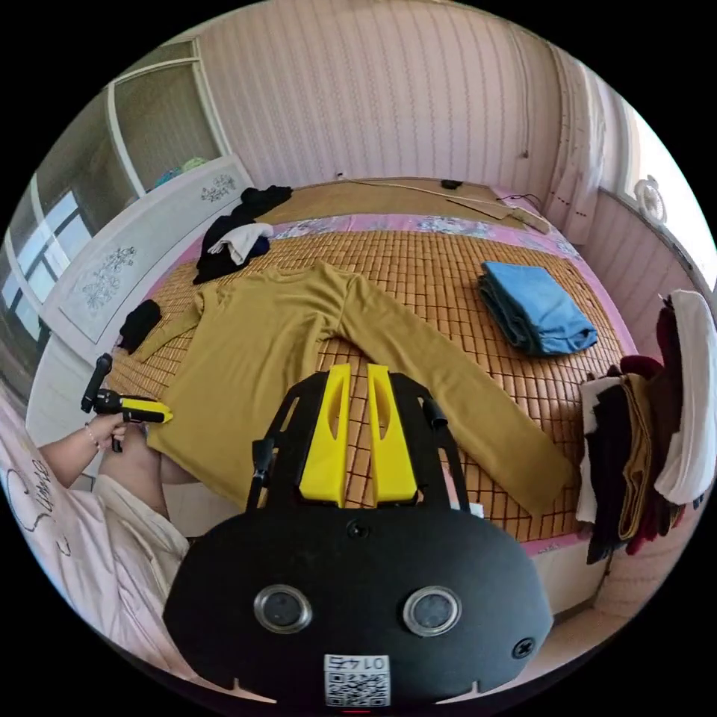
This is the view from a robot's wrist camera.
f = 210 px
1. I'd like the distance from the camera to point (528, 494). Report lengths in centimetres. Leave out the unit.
21.9
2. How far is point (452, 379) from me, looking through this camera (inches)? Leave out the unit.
13.2
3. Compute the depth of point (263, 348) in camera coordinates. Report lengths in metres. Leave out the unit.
0.429
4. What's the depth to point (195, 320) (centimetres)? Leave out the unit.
54.4
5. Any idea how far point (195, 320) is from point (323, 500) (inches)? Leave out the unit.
29.0
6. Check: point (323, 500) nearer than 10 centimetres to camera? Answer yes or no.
Yes
